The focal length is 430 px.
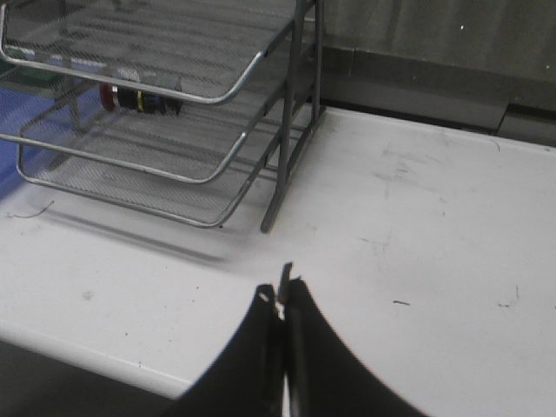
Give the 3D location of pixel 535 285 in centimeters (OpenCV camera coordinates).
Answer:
(25.7, 8.6, 42.6)

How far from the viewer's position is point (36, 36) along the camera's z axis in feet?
1.415

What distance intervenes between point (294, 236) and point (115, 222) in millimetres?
193

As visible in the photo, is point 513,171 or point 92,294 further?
point 513,171

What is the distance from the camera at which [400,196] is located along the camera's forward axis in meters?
0.523

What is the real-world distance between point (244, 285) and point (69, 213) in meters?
0.215

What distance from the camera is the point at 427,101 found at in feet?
2.079

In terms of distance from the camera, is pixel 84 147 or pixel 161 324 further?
pixel 84 147

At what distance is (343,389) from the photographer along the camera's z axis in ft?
0.220

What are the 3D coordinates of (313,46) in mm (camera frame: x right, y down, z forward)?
(46, -184, 520)

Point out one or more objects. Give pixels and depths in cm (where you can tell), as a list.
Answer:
- rack (218, 87): 36.8 cm
- button (137, 97)

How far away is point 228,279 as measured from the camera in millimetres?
411

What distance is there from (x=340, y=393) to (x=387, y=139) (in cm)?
58.6

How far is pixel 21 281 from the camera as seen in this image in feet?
1.299

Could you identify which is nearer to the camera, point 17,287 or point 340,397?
point 340,397

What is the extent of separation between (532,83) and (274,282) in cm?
44.0

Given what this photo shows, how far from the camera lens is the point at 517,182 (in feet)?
1.823

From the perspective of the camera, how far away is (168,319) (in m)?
0.374
